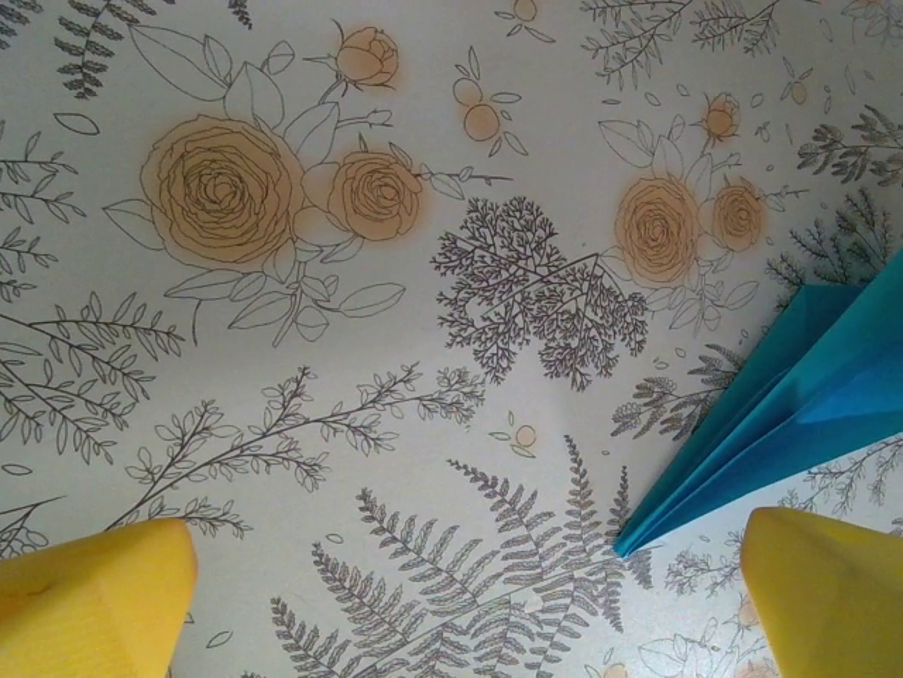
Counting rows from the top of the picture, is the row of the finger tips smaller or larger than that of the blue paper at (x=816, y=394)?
larger
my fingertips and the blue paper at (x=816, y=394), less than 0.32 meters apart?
yes
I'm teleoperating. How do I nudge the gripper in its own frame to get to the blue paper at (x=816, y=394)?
right 0.129 meters, down 0.033 meters and forward 0.101 meters
